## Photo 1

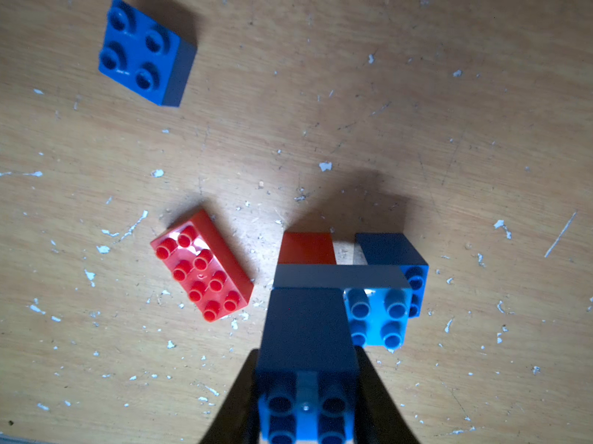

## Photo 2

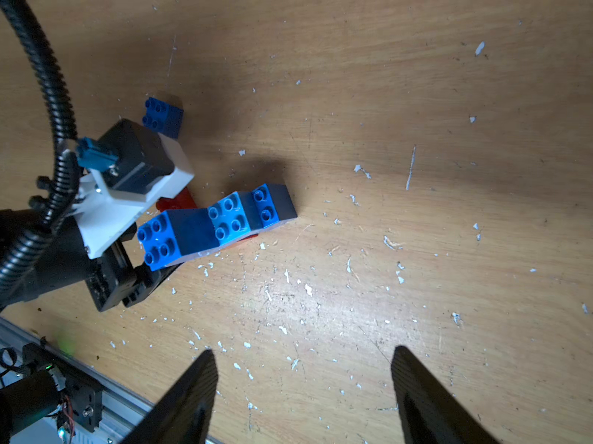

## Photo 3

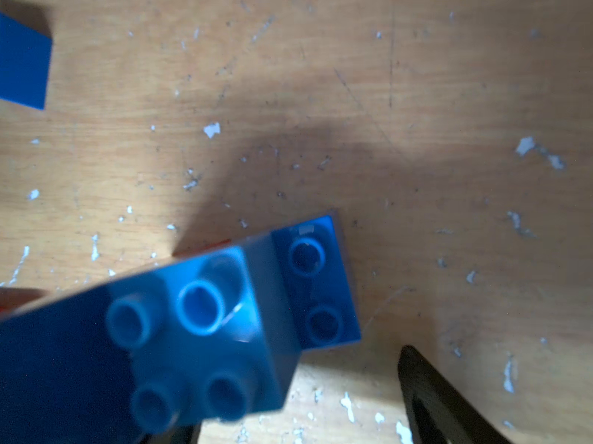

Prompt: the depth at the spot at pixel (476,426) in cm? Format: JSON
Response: {"estimate_cm": 6.1}

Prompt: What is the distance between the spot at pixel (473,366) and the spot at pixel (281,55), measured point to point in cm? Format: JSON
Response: {"estimate_cm": 13.5}

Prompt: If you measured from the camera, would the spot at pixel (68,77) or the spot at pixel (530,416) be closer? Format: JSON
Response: {"estimate": "spot at pixel (530,416)"}

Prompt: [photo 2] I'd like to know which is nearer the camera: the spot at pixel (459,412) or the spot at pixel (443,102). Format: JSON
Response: {"estimate": "spot at pixel (459,412)"}

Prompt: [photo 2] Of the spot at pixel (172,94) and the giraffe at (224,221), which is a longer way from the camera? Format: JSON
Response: {"estimate": "spot at pixel (172,94)"}

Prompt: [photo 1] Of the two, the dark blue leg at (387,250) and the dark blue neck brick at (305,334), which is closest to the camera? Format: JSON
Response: {"estimate": "dark blue neck brick"}

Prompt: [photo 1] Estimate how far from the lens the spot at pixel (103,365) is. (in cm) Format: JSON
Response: {"estimate_cm": 21.2}

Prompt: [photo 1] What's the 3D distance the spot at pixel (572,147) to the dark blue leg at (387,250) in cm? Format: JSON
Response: {"estimate_cm": 12.1}

